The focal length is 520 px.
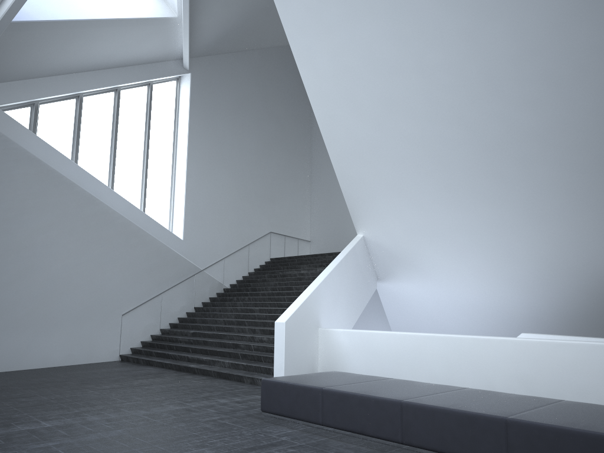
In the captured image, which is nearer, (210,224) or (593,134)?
(593,134)

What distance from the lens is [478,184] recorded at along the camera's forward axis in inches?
433

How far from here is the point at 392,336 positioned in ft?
33.7

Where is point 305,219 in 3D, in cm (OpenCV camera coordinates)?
(15, -32, 2448)

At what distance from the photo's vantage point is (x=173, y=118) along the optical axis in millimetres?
18161

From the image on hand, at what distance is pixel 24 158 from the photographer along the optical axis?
1273 cm

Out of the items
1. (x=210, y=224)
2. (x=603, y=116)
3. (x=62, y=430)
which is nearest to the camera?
(x=62, y=430)

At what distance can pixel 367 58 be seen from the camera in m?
10.4

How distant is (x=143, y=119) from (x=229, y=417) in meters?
12.2

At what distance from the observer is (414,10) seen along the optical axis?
8.90 metres

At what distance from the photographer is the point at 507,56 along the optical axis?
8.43m

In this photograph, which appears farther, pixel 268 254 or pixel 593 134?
pixel 268 254

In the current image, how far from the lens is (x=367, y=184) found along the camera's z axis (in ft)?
44.5

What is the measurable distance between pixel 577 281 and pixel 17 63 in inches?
531

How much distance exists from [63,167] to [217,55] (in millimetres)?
8217

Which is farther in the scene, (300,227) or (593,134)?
(300,227)

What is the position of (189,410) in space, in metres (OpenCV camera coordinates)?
(-1.66, 2.73, 7.75)

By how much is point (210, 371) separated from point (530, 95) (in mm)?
8414

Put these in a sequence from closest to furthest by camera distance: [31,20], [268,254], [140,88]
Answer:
[31,20]
[140,88]
[268,254]

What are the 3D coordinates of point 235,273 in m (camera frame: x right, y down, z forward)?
(-2.51, 1.78, 19.60)

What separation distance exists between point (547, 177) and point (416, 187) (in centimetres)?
325

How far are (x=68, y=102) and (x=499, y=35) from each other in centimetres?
1154

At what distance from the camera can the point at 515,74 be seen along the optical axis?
338 inches
